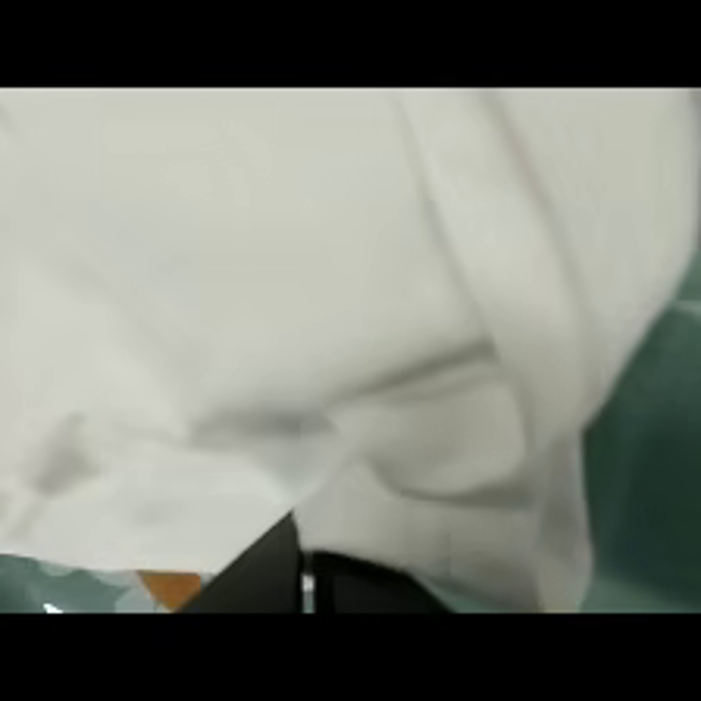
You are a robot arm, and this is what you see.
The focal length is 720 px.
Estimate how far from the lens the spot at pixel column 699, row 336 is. approx. 0.111 meters
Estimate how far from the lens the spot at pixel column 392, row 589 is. approx. 0.140 meters
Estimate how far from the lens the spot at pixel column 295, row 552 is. approx. 0.162 meters
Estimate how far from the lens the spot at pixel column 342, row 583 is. approx. 0.146 meters
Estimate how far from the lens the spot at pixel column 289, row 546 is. approx. 0.165 meters
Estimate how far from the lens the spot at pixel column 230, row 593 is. approx. 0.138 meters
